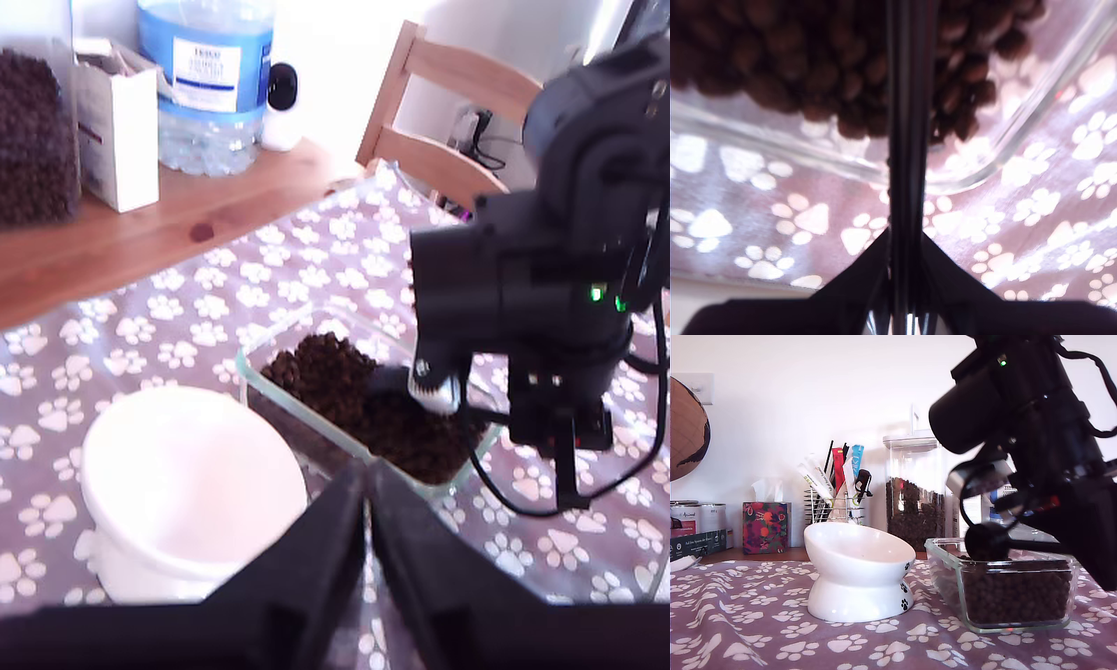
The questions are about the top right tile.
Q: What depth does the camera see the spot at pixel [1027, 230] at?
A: 227 mm
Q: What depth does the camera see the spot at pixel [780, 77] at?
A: 79 mm
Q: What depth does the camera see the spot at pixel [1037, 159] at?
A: 188 mm
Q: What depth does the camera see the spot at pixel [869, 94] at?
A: 90 mm
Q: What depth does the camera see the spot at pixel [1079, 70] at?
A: 158 mm
